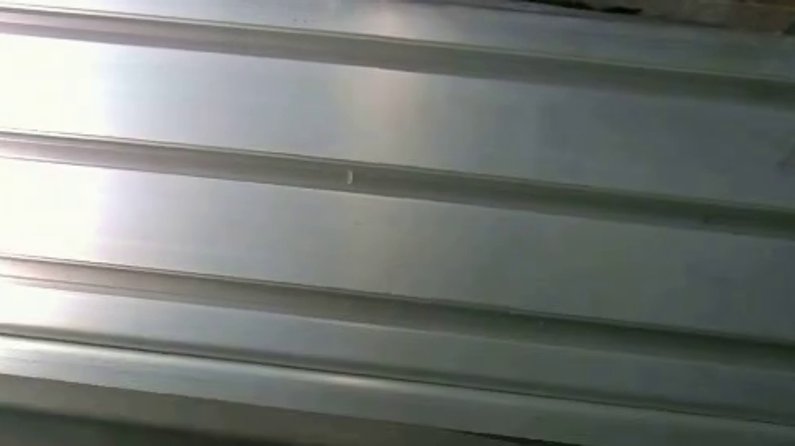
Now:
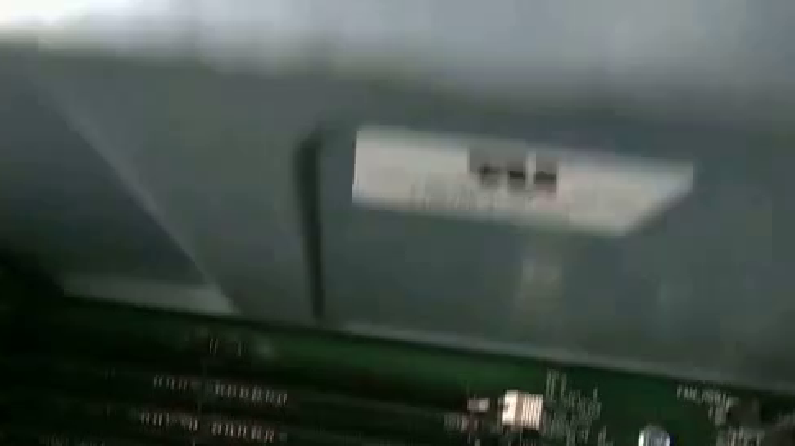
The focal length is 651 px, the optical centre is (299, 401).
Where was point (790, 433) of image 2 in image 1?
out of view
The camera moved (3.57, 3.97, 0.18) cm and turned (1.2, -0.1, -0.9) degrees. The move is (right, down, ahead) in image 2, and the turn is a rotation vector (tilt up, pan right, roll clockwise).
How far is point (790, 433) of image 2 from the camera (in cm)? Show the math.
In image 1: out of view, so can't triangulate
Depth ≈ 17.0 cm
